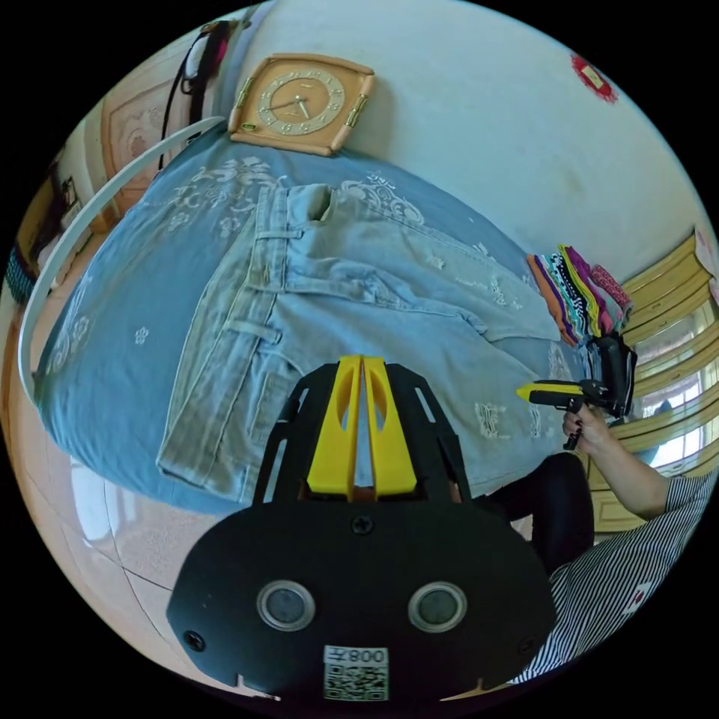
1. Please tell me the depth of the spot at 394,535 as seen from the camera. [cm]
approximately 4.4cm
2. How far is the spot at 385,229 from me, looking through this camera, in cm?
approximately 39.1cm
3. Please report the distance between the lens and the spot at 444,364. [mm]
approximately 325mm
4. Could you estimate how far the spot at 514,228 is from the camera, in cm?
approximately 69.8cm
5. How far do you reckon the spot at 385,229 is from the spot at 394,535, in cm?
approximately 48.3cm
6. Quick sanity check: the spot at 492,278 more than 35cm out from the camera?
yep
